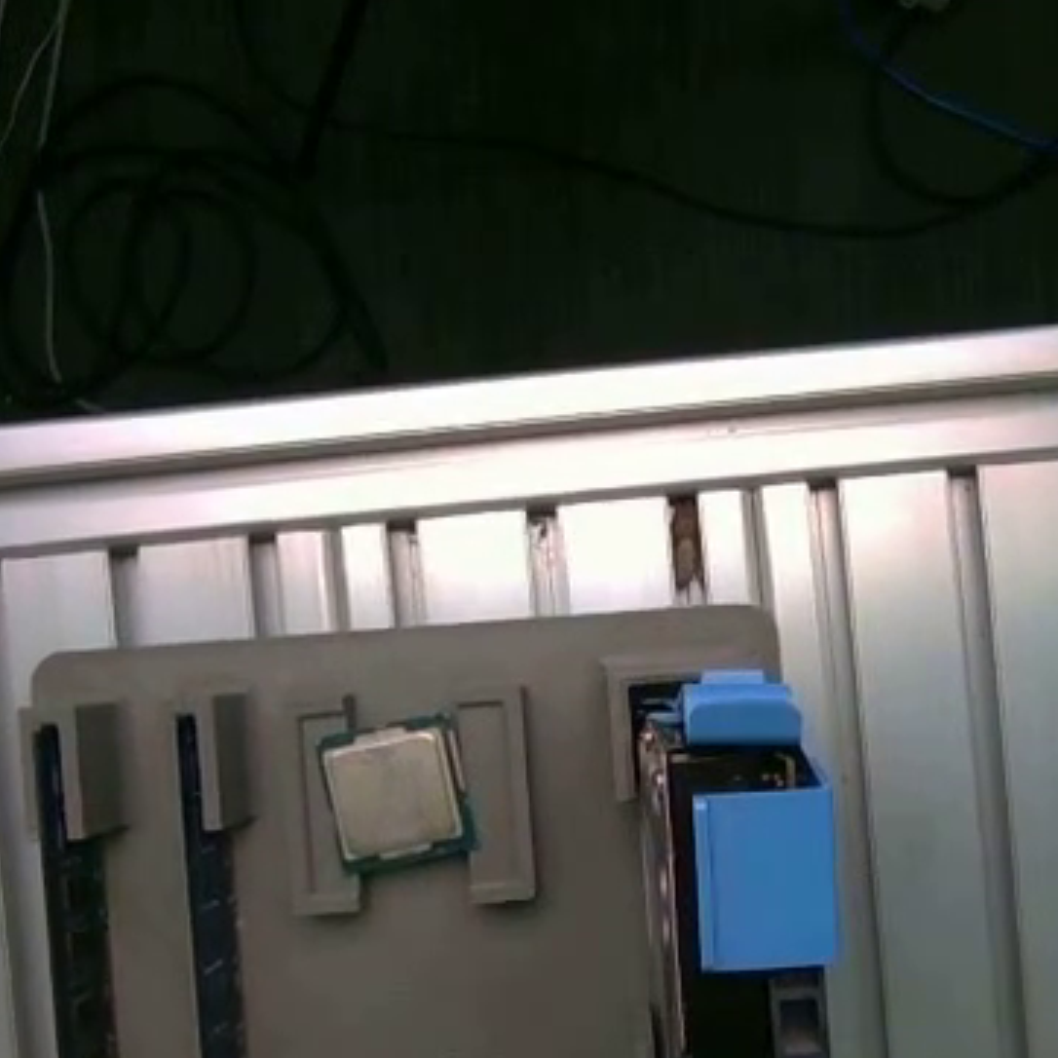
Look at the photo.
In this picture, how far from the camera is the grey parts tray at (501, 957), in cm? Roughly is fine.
32cm
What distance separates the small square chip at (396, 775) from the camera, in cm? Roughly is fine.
31cm
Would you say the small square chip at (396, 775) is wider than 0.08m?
No
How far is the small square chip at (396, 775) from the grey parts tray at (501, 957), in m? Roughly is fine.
0.06m
